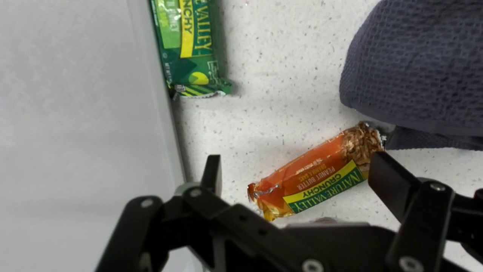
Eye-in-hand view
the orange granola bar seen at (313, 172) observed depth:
9.0 in
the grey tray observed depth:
9.1 in
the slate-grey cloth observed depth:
6.7 in
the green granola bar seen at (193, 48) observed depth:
7.4 in
